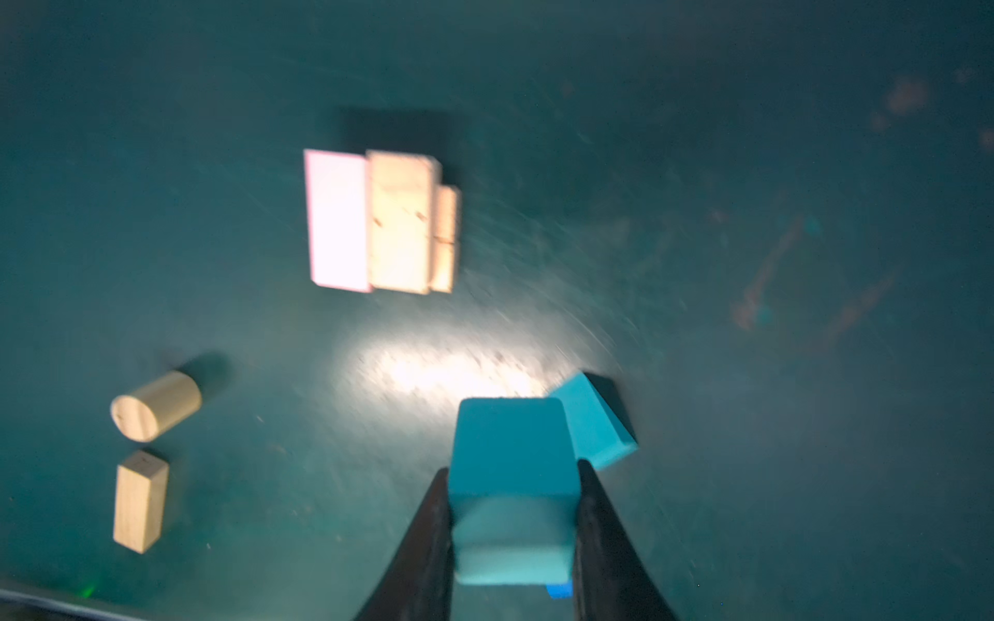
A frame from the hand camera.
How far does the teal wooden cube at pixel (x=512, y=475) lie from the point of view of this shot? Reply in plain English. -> In this image, the depth of the teal wooden cube at pixel (x=512, y=475) is roughly 0.076 m.
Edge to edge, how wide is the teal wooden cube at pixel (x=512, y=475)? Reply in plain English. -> The width of the teal wooden cube at pixel (x=512, y=475) is 0.028 m.
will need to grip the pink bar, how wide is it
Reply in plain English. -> Measured across, the pink bar comes to 0.030 m.
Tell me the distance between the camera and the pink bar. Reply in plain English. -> The distance between the lens and the pink bar is 0.160 m.
